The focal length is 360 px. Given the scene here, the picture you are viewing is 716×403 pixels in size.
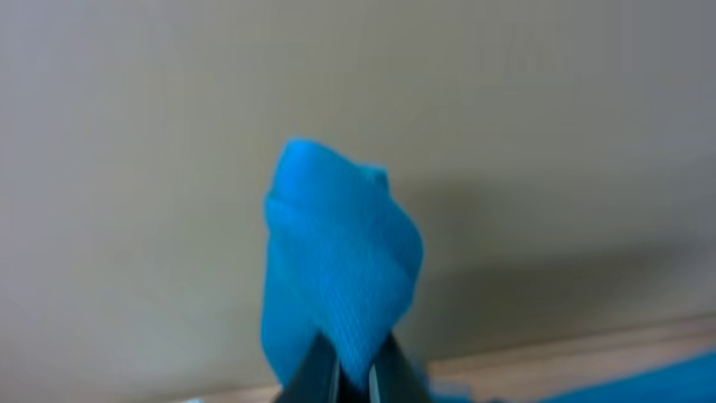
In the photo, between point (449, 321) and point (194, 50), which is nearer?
point (194, 50)

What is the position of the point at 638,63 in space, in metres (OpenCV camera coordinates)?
(0.194, -0.097, 0.249)

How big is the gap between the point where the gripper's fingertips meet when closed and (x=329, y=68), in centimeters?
18.8

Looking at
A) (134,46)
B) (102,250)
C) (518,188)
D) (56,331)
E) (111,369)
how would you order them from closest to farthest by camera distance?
1. (134,46)
2. (518,188)
3. (102,250)
4. (56,331)
5. (111,369)

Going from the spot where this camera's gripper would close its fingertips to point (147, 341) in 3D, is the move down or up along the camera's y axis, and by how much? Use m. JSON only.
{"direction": "down", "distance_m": 0.125}

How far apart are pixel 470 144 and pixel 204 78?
195mm

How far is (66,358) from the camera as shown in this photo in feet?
1.35

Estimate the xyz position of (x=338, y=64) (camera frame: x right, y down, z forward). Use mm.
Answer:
(-13, -90, 236)

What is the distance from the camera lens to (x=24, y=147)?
0.26 meters

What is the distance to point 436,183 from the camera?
0.967 feet

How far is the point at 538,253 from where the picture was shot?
1.187 ft

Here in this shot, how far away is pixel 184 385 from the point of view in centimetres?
48.2

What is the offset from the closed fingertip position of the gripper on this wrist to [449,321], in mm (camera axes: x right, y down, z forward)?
(110, 110, 342)

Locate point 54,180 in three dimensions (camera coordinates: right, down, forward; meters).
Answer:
(-0.238, -0.017, 0.281)

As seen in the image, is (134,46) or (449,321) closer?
(134,46)

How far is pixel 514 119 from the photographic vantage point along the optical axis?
0.873 feet

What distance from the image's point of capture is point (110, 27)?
0.800 ft

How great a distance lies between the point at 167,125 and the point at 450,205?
228 millimetres

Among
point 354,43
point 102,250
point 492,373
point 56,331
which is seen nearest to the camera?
point 354,43

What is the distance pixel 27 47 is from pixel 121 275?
0.666 ft

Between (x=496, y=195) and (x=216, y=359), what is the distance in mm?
379

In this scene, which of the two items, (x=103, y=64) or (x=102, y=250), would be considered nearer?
(x=103, y=64)

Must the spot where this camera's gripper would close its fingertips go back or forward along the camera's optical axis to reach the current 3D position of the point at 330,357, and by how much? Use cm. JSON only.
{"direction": "back", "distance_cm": 2.6}

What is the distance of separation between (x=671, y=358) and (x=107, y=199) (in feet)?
2.28

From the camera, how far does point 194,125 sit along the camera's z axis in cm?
26.1

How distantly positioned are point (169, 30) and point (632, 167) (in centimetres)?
37.1

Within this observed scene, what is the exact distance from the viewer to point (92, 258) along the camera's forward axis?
1.089 feet
